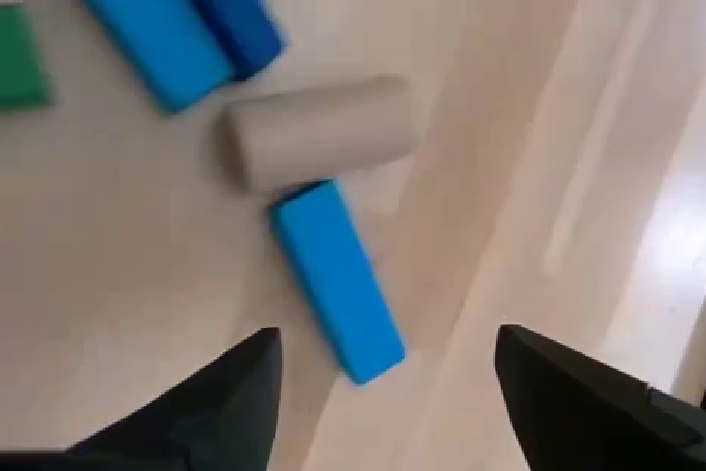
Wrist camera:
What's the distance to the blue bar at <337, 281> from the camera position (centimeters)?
Roughly 18.0cm from the viewpoint.
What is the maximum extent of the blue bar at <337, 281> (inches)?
I'd put the blue bar at <337, 281> at 3.0in.
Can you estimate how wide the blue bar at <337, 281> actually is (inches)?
I'd say 1.1in.
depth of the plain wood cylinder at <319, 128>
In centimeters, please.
About 15.5cm.
